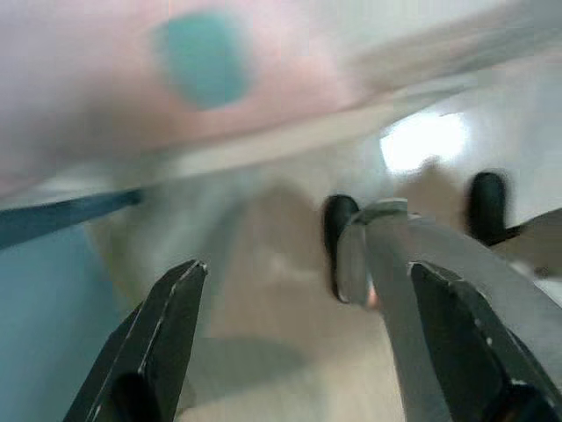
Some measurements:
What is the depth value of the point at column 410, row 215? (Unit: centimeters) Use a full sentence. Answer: In this image, the depth of the point at column 410, row 215 is roughly 35.3 centimeters.
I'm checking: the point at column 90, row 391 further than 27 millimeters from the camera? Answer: Yes
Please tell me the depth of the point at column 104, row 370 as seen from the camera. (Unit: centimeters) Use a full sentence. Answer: From the lens, the point at column 104, row 370 is about 6.6 centimeters away.
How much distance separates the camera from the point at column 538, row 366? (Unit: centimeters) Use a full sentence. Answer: From the viewpoint of this photo, the point at column 538, row 366 is 6.7 centimeters away.
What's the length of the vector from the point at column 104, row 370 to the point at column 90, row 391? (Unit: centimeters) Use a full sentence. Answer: distance from the point at column 104, row 370 to the point at column 90, row 391 is roughly 0.4 centimeters
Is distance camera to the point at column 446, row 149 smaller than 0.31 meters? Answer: No
